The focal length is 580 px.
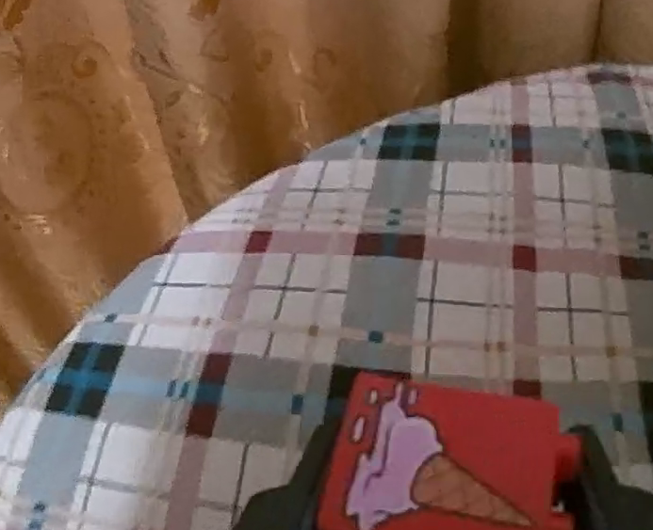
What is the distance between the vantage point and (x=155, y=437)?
0.142 m

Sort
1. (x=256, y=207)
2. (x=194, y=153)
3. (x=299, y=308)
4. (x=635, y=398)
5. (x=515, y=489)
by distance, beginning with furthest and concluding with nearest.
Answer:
(x=194, y=153)
(x=256, y=207)
(x=299, y=308)
(x=635, y=398)
(x=515, y=489)

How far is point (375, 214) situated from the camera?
0.184 m

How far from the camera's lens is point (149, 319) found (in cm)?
16.8

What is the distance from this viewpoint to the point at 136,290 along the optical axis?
0.177m

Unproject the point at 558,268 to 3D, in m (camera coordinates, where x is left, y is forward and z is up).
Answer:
(-0.069, 0.162, -0.001)

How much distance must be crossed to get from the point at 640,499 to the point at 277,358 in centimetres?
9.9

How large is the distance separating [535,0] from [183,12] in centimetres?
19.1

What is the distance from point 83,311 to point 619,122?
495 mm

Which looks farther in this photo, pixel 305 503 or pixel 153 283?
pixel 153 283

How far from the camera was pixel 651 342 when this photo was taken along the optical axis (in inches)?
5.60

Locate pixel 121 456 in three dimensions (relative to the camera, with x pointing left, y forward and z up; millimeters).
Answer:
(56, 139, -48)

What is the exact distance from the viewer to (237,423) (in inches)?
5.60

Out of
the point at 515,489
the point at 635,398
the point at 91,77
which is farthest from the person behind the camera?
the point at 91,77

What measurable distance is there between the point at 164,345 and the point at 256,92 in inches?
10.37

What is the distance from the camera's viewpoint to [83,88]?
426mm

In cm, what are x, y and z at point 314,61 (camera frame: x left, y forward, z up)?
(1.3, 39.6, 14.5)

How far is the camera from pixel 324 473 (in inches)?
3.89

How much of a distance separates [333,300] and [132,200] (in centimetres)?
39.8

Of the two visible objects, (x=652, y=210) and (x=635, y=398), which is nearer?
(x=635, y=398)

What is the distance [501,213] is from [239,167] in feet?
0.754

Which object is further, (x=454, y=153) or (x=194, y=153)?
(x=194, y=153)

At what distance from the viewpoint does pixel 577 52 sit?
0.940 ft
